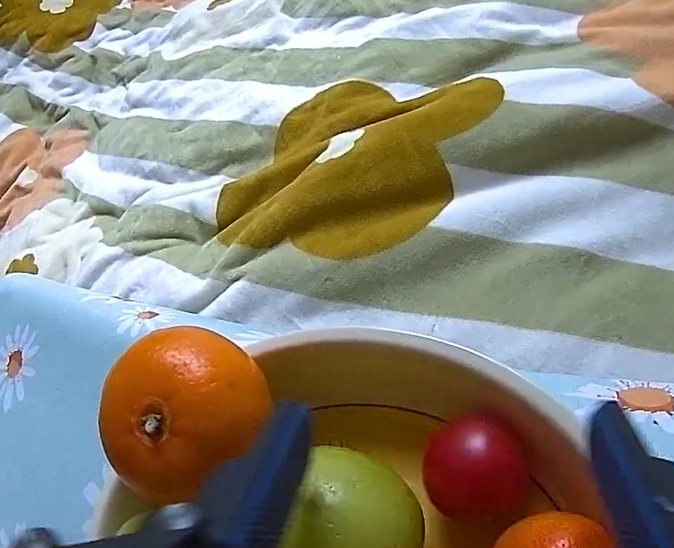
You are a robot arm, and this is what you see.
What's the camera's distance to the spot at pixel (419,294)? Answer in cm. About 41.1 centimeters.
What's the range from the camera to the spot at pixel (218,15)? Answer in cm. 76.4 centimeters.
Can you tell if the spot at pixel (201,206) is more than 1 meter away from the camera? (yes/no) No
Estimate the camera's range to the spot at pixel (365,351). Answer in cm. 16.7 centimeters from the camera.
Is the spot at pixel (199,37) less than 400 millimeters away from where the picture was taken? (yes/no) No
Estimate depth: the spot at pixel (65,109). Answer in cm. I'd say 83.3 centimeters.
